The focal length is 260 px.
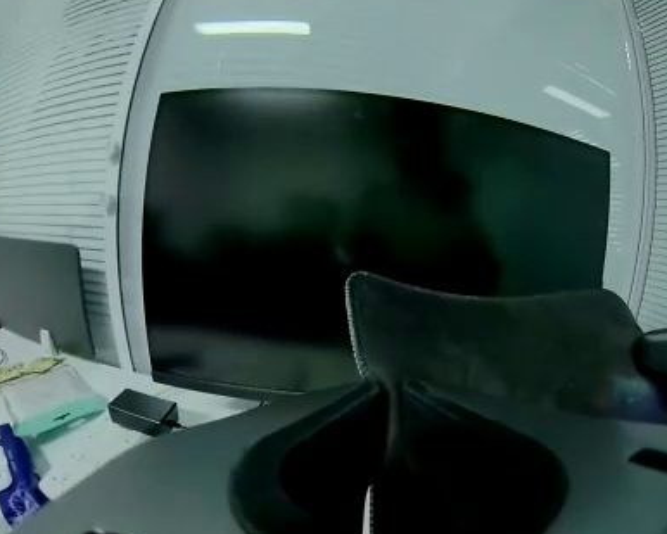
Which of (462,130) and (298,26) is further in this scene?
(298,26)

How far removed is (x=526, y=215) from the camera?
24.0cm

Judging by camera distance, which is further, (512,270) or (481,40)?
(481,40)

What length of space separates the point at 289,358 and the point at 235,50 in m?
0.47

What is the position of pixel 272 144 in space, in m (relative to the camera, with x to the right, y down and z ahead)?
(-0.067, -0.126, 0.258)

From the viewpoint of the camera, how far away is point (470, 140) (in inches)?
9.27

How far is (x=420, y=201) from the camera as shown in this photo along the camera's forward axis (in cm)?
25.1

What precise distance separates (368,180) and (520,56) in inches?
16.64

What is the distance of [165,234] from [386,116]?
274 mm

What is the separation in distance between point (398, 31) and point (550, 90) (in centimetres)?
30.4

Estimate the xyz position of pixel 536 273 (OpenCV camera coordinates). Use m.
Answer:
(0.237, 0.010, 0.247)

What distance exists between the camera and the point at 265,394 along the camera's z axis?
0.30 meters

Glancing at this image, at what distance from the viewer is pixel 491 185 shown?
0.24 meters

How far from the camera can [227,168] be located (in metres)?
0.27

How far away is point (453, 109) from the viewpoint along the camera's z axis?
9.16 inches

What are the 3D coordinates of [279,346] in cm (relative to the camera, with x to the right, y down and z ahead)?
(-6.1, 8.7, 28.6)

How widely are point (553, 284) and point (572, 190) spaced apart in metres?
0.12

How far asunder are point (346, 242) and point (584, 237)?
30.5cm

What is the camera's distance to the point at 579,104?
311 millimetres

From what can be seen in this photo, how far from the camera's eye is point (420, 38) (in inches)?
12.83

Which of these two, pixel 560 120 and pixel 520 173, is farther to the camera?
pixel 560 120
